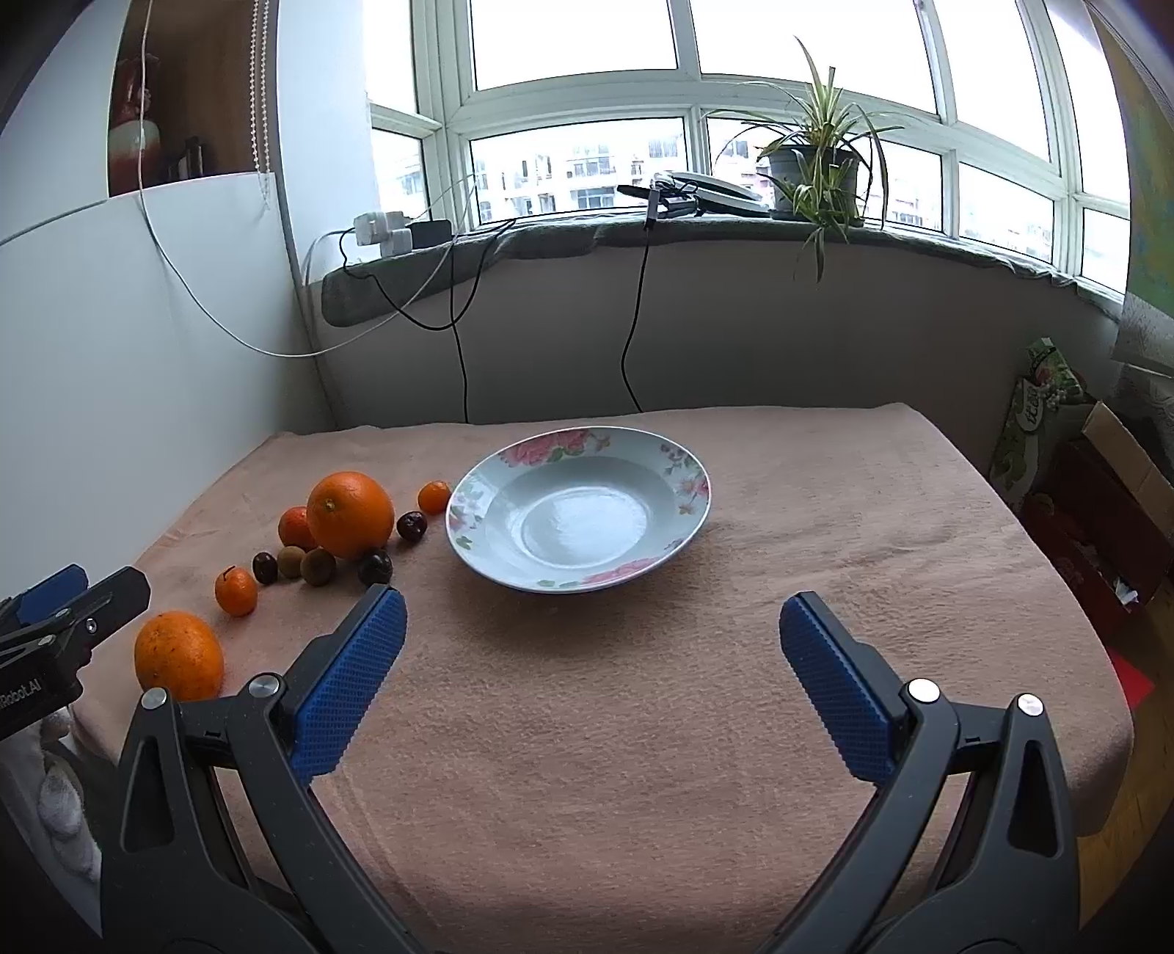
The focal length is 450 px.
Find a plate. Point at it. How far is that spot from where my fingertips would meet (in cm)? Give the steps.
Where the fingertips would meet: pixel (593, 588), depth ≈ 12.9 cm
Plate: pixel (478, 544), depth ≈ 27.6 cm
Ahead = object depth − fingertip depth = 27.6 − 12.9 = 14.7 cm
Right of the fingertips ≈ -7.1 cm
Down from the fingertips ≈ 1.4 cm
Straight-line distance = √(ahead² + right² + down²) = √(14.7² + (-7.1)² + 1.4²) = 16.4 cm
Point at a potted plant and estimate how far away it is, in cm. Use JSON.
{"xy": [811, 173], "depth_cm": 38.5}
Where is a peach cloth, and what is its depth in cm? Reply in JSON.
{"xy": [661, 734], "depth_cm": 17.5}
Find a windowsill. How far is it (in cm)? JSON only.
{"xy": [661, 228], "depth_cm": 48.3}
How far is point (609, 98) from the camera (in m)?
0.931
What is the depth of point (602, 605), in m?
0.249
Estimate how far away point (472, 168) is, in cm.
109.4
